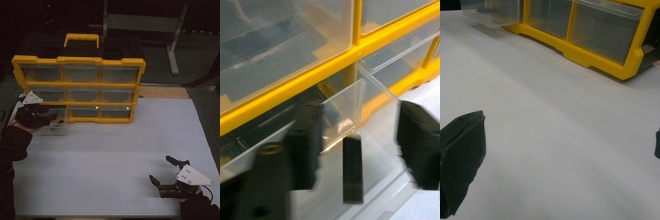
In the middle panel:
<question>How long does the small black block at pixel (352,170) measure from end to end? Tell me briefly.</question>
<answer>Roughly 0.061 metres at its longest.</answer>
<question>Teleop here, how wide is the small black block at pixel (352,170) so I can set the jaws? Tell me briefly.</question>
<answer>About 0.017 metres.</answer>
